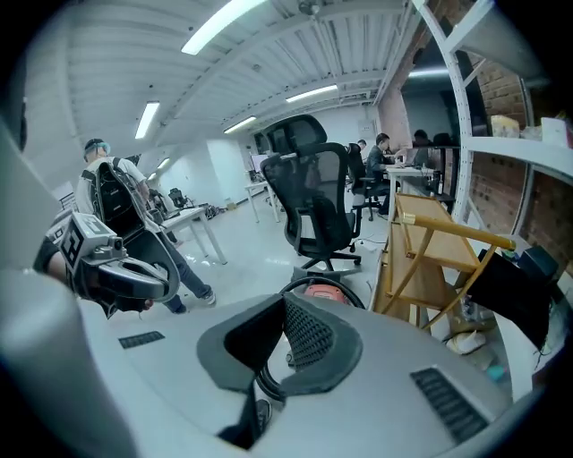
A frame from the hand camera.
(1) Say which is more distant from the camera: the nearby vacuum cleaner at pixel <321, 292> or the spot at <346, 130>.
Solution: It's the spot at <346, 130>.
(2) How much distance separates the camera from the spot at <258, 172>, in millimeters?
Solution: Approximately 2524 mm.
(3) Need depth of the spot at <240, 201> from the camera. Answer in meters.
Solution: The spot at <240, 201> sits about 4.819 m away.
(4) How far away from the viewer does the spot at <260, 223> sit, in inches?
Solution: Roughly 106.3 in.
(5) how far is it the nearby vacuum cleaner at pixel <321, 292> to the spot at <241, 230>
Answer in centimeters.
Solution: Best guess: 225.8 cm.
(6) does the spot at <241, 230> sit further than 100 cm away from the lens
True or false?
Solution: true
